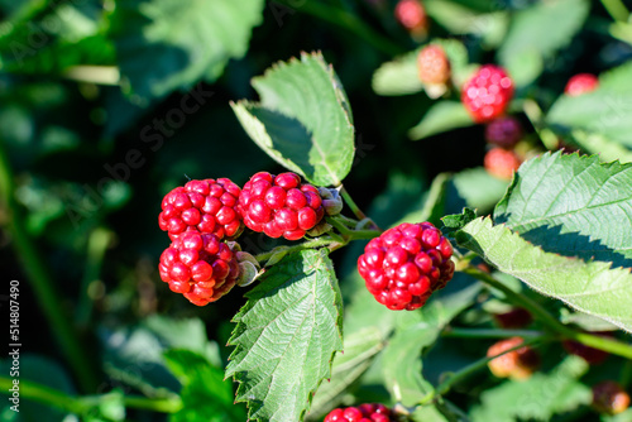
(1) How far away does the berry cluster at (x=224, y=223) sit from the point where this was shot? Report lengths in metres.
Solution: 0.195m
(2) how far the red blackberry at (x=406, y=265) from the green leaf at (x=302, y=119)
Report lengths in metres.
Solution: 0.069m
(3) What's the length of the vector from the berry cluster at (x=224, y=223) to pixel (x=525, y=205)? Report lengths in metres.
Solution: 0.065m
(4) The green leaf at (x=302, y=119) is how far from the camera? Report lengths in metres.
Solution: 0.235m
